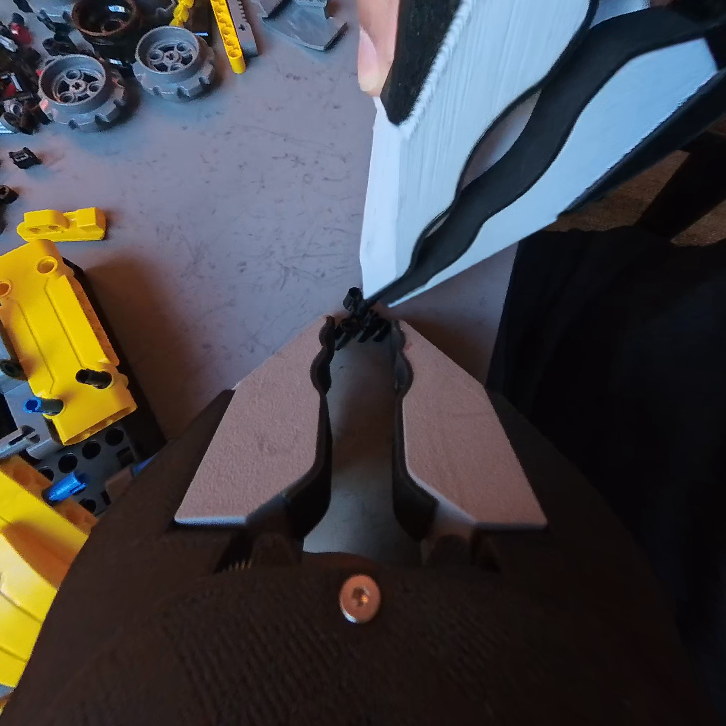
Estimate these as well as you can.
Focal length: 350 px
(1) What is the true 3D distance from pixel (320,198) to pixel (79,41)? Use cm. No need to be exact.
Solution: around 16 cm
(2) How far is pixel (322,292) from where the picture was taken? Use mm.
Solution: around 158 mm
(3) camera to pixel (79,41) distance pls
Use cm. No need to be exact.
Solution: around 18 cm
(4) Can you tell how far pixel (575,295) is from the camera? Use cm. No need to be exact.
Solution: around 22 cm
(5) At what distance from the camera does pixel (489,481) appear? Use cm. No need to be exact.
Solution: around 7 cm
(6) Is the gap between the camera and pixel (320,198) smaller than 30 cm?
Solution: yes
